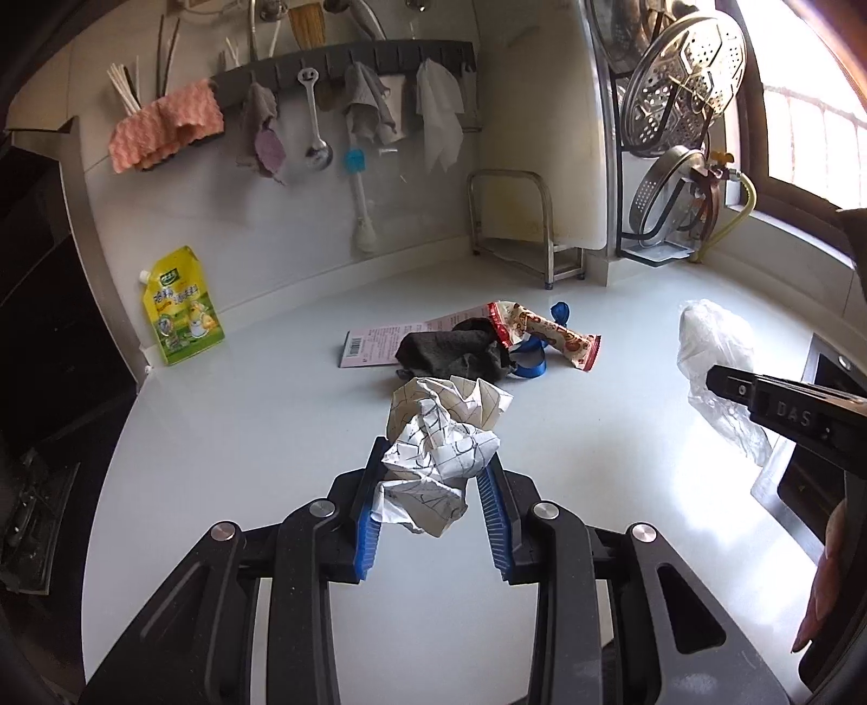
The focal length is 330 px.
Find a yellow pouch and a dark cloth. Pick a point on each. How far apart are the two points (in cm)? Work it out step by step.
Yellow pouch: pixel (179, 307), depth ≈ 43.1 cm
Dark cloth: pixel (471, 351), depth ≈ 30.1 cm
Difference in the image plane ≈ 46.8 cm
Depth difference = 43.1 - 30.1 = 13.0 cm
Distance = sqrt(difference in the image plane^2 + depth difference^2) = sqrt(46.8^2 + 13.0^2) = 48.6 cm
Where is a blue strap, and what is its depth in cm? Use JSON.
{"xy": [561, 309], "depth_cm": 33.2}
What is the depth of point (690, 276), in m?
0.460
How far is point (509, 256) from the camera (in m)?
0.530
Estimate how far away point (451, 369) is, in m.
0.292
